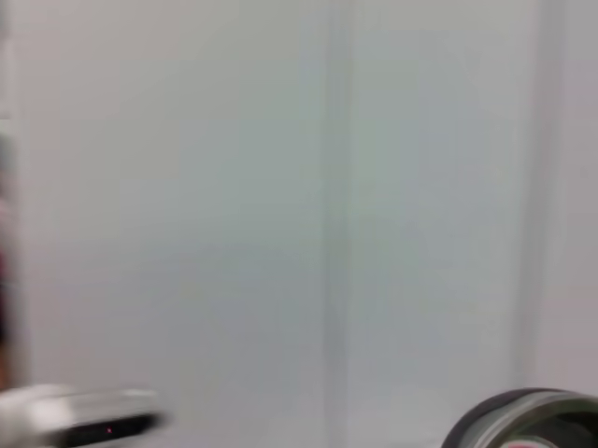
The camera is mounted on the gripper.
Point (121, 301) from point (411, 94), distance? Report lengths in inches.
about 16.1 inches
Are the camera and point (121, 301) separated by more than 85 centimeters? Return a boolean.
false
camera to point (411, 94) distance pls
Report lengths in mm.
about 640 millimeters
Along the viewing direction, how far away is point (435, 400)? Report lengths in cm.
about 71.8 centimeters
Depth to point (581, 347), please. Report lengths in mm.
about 712 millimeters
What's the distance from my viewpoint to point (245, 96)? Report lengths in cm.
about 62.6 centimeters
